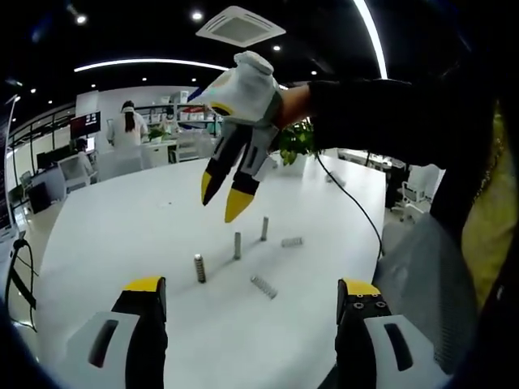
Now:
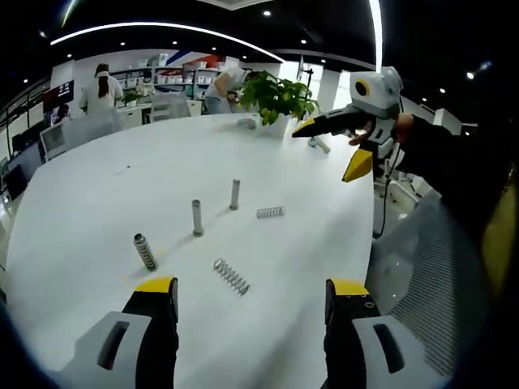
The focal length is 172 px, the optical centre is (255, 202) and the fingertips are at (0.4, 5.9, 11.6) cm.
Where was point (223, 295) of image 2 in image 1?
[258, 300]
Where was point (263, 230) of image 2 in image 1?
[288, 255]
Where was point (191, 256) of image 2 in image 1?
[233, 273]
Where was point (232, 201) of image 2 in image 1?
[262, 234]
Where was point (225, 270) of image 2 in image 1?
[259, 282]
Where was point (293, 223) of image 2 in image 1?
[312, 249]
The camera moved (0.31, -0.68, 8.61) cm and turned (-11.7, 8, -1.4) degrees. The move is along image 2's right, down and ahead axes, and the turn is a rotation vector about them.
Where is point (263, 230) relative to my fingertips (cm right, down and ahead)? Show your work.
Match in image 1: (288, 255)
Lens distortion: too large to triangulate
Depth ≈ 27.5 cm
Right of the camera = (x - centre x) × depth / focal length = (263 - 255) × 27.5 / 172 = 1.3 cm
Down from the camera = (y - centre y) × depth / focal length = (230 - 202) × 27.5 / 172 = 4.5 cm
From the fingertips = (right, down, depth) - fingertips = (1.3, 4.5, 27.5) - (0.4, 5.9, 11.6) = (0.9, -1.4, 15.9) cm
Would closing now pinch that exact spot? no
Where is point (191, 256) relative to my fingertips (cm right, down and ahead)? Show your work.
Match in image 1: (233, 273)
Lens distortion: too large to triangulate
Depth ≈ 21.2 cm
Right of the camera ≈ -8.6 cm
Down from the camera ≈ 7.3 cm
From the fingertips = (right, down, depth) - fingertips = (-8.6, 7.3, 21.2) - (0.4, 5.9, 11.6) = (-9.0, 1.4, 9.6) cm
Would closing now pinch that exact spot? no
